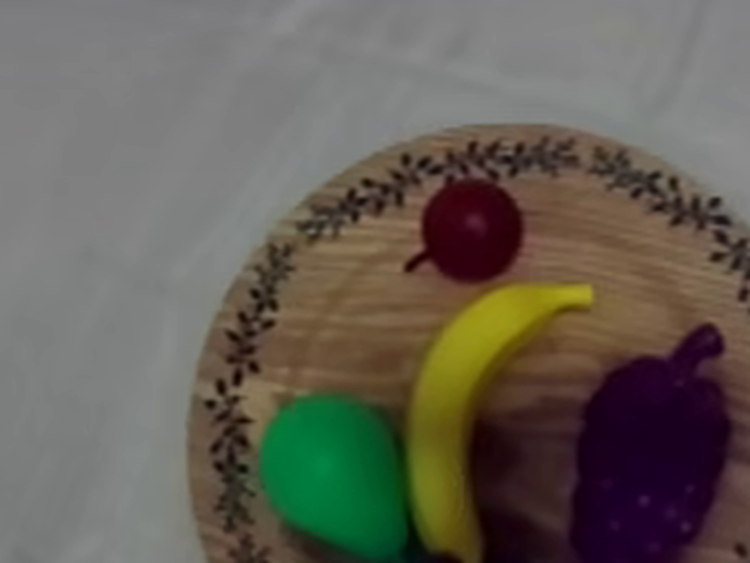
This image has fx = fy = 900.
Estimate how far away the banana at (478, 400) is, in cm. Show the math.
Physical size ~ 12.4 cm
Edge pixels: (423, 538), (526, 284)
Size in pixels = sqrt((526 - 423)**2 + (538 - 284)**2) = 274 px
Distance from the camera = focal length * physical size / size in pixels = 900 * 12.4 / 274 = 40.7 cm
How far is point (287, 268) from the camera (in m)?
0.446
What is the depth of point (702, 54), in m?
0.453
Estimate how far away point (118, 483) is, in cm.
44.2
